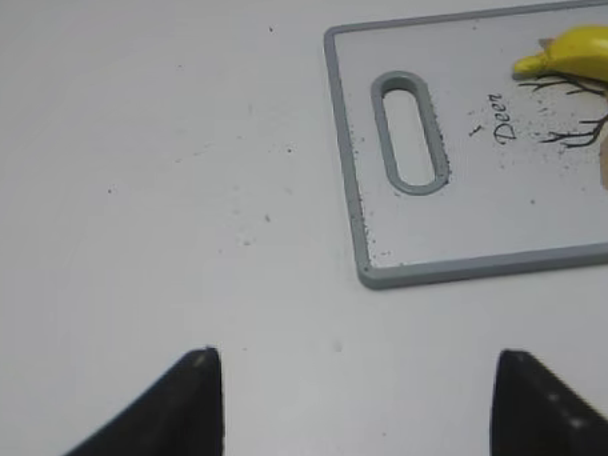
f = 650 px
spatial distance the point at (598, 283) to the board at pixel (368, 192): 14.3 centimetres.
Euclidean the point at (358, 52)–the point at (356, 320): 21.4 centimetres.
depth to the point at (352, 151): 42.7 centimetres.
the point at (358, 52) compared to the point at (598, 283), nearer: The point at (598, 283).
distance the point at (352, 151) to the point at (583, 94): 16.3 centimetres.
